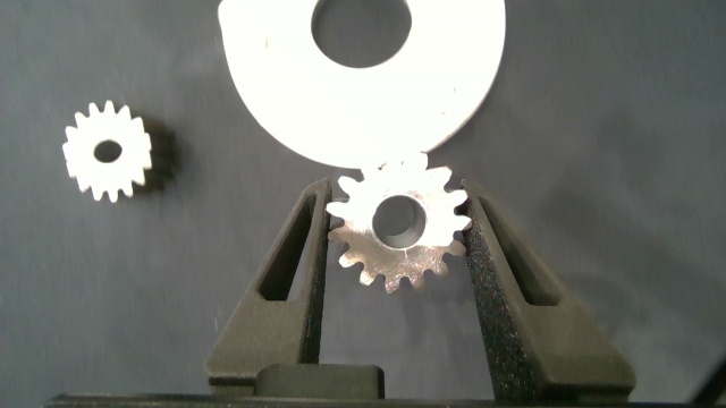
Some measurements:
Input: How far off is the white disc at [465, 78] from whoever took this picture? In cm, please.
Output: 17.8 cm.
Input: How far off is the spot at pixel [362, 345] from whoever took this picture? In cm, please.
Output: 19.2 cm.
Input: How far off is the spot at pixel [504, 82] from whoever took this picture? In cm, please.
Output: 18.5 cm.
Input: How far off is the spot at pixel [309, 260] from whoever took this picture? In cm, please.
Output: 8.6 cm.
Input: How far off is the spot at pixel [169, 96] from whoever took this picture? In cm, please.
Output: 19.2 cm.
